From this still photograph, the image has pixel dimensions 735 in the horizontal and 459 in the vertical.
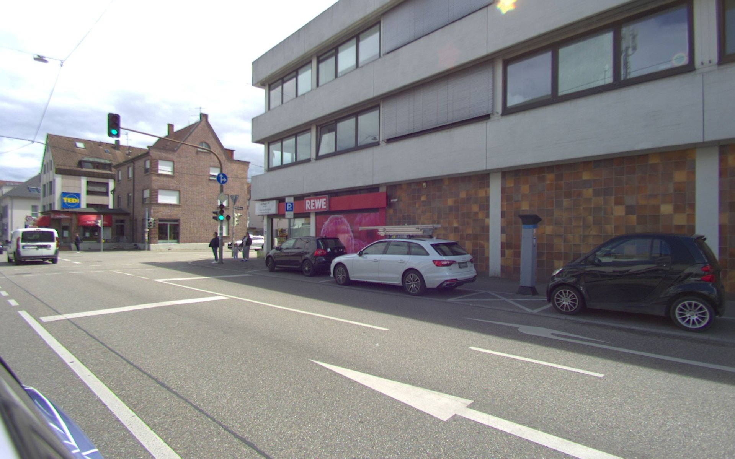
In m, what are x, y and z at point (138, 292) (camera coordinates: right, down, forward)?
(-5.75, 1.61, 9.85)

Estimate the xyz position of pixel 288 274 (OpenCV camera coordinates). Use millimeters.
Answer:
(-2843, 1724, 14784)

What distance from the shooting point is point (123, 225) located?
42.4 m

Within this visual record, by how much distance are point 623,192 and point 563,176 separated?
159 cm

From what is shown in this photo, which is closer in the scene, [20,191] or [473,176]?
[473,176]

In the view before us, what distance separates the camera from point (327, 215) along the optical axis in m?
19.5

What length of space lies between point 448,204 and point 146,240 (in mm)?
34052

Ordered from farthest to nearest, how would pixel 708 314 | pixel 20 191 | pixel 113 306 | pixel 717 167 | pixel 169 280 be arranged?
pixel 20 191 > pixel 169 280 > pixel 717 167 > pixel 113 306 > pixel 708 314

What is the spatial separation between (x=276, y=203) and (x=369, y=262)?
1299cm

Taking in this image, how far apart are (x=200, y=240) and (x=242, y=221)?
5448 mm

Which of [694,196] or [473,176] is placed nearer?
[694,196]

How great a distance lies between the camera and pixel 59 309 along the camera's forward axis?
7.57 meters

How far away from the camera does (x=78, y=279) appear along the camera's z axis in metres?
12.8

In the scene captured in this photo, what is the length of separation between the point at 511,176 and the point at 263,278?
359 inches

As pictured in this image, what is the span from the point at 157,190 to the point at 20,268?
22.2 metres

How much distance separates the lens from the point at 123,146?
61.8 metres

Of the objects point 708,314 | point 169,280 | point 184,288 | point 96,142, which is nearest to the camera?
point 708,314

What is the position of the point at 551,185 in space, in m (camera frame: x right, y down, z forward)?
(5.61, -1.22, 11.27)

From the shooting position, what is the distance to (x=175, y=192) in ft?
131

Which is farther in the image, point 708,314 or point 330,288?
point 330,288

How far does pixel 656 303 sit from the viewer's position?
6.31m

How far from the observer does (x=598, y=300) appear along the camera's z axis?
702cm

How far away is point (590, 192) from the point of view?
1052 cm
